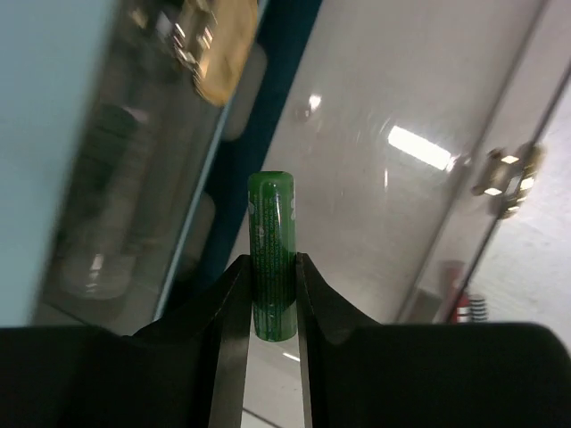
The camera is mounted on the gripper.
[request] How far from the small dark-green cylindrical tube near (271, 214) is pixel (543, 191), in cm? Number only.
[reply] 17.2
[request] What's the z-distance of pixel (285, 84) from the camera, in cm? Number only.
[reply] 23.1
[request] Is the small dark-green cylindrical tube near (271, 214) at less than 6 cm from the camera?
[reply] no
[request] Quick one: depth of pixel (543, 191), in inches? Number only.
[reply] 8.0
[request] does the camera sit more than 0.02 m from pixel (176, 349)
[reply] yes
